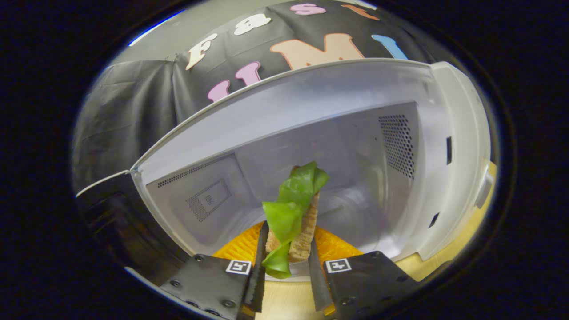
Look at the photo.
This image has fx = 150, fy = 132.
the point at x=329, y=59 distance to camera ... 0.373 metres
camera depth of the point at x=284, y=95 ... 0.062 metres
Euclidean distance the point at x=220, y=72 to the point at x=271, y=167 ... 0.573 metres
